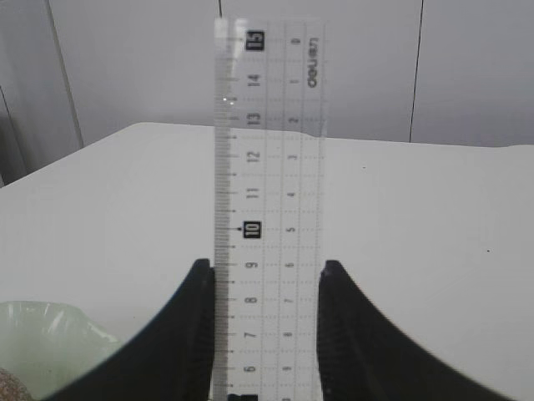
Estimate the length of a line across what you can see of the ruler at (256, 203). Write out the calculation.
Physical size ≈ 2.8 cm
Edge pixels: (214, 203), (320, 204)
Size in the image = √((320 - 214)² + (204 - 203)²) = 106 px
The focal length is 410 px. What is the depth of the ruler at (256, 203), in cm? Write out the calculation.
Distance = focal length × physical size / size in the image = 410 × 2.8 / 106 = 10.8 cm
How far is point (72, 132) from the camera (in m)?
1.165
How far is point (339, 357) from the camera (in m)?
0.083
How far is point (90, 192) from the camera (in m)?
0.657
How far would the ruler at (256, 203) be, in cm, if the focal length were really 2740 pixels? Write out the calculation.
Distance = focal length × physical size / size in the image = 2740 × 2.8 / 106 = 72.4 cm
